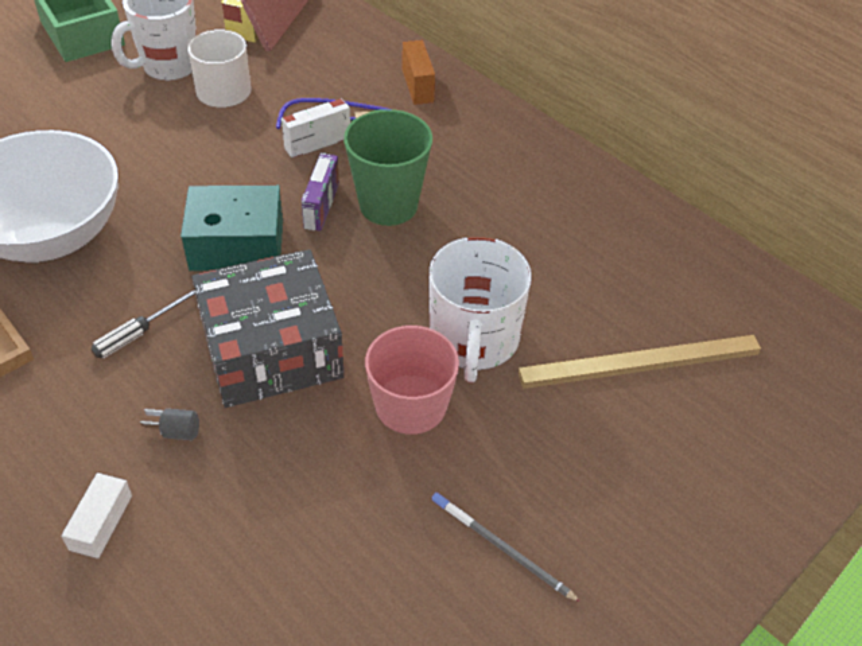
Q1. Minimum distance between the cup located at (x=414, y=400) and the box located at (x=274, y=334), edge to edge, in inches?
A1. around 1.1 inches

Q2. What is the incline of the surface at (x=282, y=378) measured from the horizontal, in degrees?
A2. around 90°

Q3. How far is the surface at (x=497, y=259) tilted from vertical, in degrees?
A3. around 1°

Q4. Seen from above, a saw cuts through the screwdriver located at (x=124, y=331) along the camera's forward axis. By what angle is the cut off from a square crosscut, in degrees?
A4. around 44°

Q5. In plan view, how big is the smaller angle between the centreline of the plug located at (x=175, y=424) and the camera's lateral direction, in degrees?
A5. around 5°

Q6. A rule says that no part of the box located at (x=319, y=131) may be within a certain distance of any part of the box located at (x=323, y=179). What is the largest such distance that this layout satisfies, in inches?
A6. around 2.0 inches

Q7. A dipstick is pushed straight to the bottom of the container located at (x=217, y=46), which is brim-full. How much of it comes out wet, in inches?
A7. around 2.3 inches

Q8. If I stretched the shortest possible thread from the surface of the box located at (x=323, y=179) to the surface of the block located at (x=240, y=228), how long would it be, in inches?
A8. around 0.9 inches

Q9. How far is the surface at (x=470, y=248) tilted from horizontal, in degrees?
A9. around 89°

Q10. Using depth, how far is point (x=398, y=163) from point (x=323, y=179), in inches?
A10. around 3.3 inches

